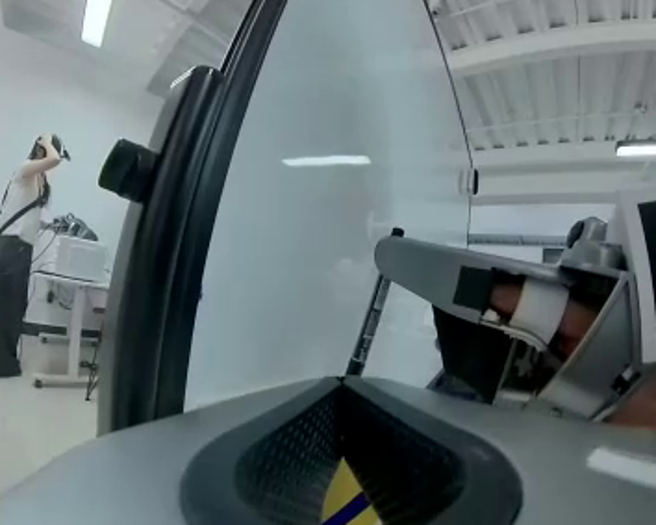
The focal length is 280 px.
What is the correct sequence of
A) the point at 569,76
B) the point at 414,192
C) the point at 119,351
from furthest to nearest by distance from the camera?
the point at 569,76, the point at 414,192, the point at 119,351

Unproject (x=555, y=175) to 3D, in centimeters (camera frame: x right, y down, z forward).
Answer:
(262.2, -98.4, 259.5)

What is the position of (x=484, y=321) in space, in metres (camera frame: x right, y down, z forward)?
(0.070, 0.027, 0.114)

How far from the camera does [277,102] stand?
0.173 metres

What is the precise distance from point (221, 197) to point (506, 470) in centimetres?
16.2

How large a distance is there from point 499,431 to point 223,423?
7.9 cm

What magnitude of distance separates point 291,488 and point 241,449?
0.030 m

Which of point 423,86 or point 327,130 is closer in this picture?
point 327,130

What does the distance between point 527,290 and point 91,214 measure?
3141mm

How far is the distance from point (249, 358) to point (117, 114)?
3276 mm

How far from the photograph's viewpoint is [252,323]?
0.177 meters

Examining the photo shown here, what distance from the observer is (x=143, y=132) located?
2.461 m

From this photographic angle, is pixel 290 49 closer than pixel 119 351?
No

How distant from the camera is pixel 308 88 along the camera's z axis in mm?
198

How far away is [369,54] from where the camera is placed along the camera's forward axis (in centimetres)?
27.9

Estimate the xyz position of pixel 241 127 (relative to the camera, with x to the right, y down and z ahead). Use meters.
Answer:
(-0.052, -0.080, 0.151)

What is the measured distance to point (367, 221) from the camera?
0.304 metres

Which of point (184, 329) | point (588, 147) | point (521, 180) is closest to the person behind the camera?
point (184, 329)

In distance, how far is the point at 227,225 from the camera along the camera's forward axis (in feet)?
0.500

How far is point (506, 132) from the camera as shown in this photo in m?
2.519

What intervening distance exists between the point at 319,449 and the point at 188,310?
8.9 centimetres

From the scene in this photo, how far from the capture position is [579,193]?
8.000ft
